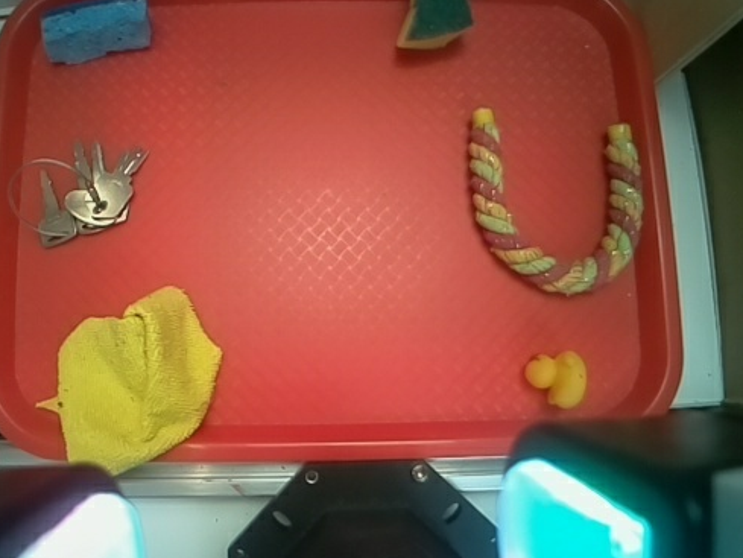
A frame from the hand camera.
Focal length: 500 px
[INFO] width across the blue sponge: 31 millimeters
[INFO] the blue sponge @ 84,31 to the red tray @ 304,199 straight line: 162 millimeters
